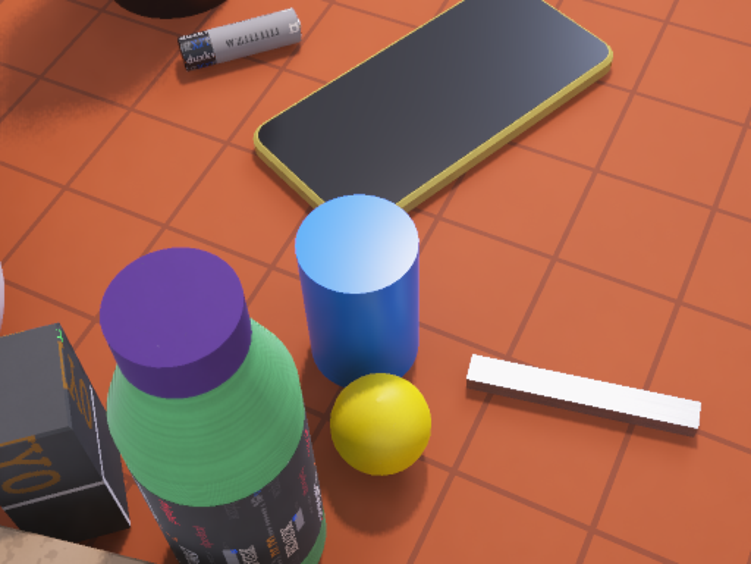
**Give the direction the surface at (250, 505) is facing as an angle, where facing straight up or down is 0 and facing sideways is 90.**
90°.

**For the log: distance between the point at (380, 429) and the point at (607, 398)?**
7.9 centimetres.

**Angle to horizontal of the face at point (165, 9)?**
90°.

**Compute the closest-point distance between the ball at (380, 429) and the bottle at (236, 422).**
1.0 centimetres.

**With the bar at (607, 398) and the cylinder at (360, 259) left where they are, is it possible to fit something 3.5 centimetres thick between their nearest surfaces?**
No.

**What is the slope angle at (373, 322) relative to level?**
90°.

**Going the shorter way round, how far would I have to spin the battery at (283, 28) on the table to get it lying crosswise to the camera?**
19°.

